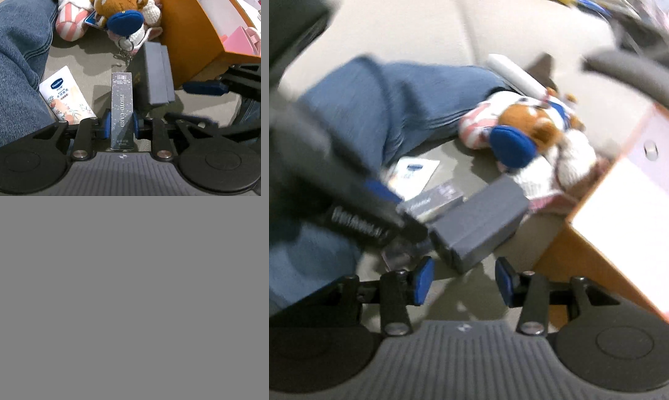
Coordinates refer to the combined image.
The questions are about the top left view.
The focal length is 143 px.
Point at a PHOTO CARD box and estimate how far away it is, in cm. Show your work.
Location: (122, 103)
Opposite edges: (110, 110), (133, 110)
Size in pixels = 133 − 110 = 23 px
Actual size ≈ 2.1 cm
Distance = focal length × actual size ÷ size in pixels = 143 × 2.1 ÷ 23 = 13.1 cm
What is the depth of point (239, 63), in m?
0.14
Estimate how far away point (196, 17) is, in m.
0.15
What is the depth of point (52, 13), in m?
0.20
